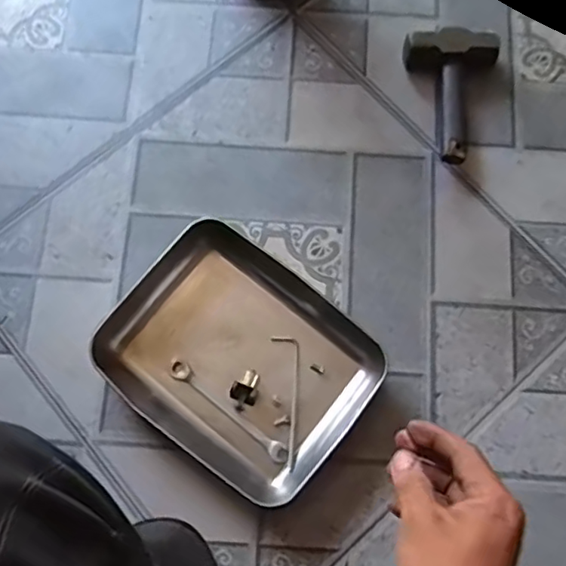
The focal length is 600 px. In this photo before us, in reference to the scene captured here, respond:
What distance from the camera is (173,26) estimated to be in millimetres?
743

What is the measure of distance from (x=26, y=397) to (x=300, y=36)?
525 millimetres

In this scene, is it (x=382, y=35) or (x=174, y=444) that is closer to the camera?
(x=174, y=444)

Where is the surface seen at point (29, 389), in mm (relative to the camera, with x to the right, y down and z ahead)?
(-265, 111, 630)

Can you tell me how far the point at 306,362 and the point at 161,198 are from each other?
0.249 metres

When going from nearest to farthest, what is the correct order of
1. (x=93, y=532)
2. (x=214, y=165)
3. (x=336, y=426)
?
(x=93, y=532) → (x=336, y=426) → (x=214, y=165)

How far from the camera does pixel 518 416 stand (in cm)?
62.9

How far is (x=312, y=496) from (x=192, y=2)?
1.971 ft

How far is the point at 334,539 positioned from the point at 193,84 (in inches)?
20.96

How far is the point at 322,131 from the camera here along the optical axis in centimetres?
70.9

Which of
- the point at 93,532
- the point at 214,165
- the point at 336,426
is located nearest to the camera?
the point at 93,532

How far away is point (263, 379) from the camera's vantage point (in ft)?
2.066

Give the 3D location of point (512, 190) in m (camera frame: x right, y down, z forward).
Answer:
(0.263, -0.106, 0.692)

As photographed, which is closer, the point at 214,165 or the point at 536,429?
the point at 536,429

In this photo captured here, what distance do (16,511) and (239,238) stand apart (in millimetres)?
464

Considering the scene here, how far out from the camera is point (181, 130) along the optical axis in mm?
706

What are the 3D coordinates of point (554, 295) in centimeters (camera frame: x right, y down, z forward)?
(29.9, 1.4, 66.3)

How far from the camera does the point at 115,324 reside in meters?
0.609

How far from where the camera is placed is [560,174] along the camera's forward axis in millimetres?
700

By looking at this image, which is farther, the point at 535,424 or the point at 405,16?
the point at 405,16

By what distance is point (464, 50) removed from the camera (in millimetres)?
706

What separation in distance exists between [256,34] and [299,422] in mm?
472

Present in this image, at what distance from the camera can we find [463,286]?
66.3 cm
